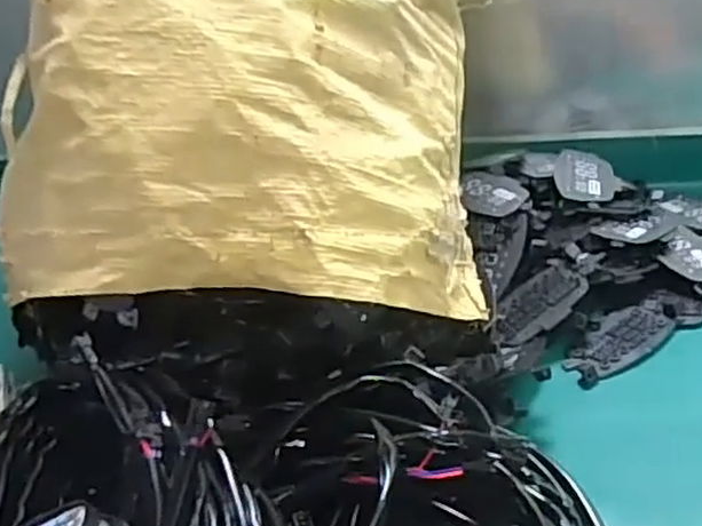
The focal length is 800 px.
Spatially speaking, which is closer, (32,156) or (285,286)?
(285,286)

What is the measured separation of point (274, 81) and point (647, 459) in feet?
1.201

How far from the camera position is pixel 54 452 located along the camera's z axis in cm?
53.0

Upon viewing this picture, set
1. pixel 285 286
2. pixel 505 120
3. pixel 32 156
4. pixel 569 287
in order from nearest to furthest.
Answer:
pixel 285 286, pixel 32 156, pixel 569 287, pixel 505 120

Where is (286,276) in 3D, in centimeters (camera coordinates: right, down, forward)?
(-3.9, 0.9, 53.6)

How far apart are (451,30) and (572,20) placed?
4.552ft

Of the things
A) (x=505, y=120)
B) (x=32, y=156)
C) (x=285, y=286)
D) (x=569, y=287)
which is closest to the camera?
(x=285, y=286)

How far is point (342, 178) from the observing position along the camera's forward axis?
0.551 m

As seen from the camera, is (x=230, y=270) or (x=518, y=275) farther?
(x=518, y=275)

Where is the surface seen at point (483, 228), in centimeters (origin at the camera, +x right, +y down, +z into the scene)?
(12.8, -3.3, 75.5)

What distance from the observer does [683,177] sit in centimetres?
88.1

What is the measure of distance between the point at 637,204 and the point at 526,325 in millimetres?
197

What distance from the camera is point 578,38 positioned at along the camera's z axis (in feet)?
6.322

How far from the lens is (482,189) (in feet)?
2.598

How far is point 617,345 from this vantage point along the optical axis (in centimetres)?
64.9

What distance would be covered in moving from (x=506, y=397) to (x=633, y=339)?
0.455ft

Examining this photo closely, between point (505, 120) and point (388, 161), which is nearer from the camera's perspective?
point (388, 161)

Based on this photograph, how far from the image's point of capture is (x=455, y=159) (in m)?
0.668

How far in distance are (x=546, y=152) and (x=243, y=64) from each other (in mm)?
424

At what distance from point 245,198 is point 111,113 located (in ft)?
0.328

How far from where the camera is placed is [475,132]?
94.2cm

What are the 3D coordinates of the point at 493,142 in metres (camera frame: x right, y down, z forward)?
(0.163, -0.137, 0.902)

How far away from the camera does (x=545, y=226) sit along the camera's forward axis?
77.0 cm
